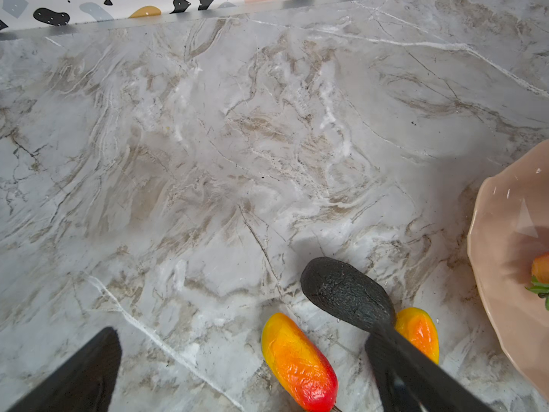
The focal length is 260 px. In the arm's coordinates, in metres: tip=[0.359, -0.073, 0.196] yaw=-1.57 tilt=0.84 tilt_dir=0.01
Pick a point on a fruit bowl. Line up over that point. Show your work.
Fruit bowl: pixel (543, 206)
Going straight down, the gripper lands at: (242, 316)
Gap right in the image ≈ 0.333 m
Gap up in the image ≈ 0.103 m
Image right, in the arm's axes = (cos(yaw), sin(yaw)) = (cos(-1.57), sin(-1.57)) = (0.001, -1.000)
Image up, in the arm's axes = (-sin(yaw), cos(yaw)) = (1.000, 0.001)
Move = gap right × image right + gap up × image up = 0.333 × (0.001, -1.000) + 0.103 × (1.000, 0.001) = (0.103, -0.333) m
Goal = tip + move = (0.359, -0.073) + (0.103, -0.333) = (0.462, -0.406) m
Distance to move = √(0.103² + (-0.333)²) = 0.349 m
Lined up already (within 0.02 m)? 0.349 ≥ 0.02, so no
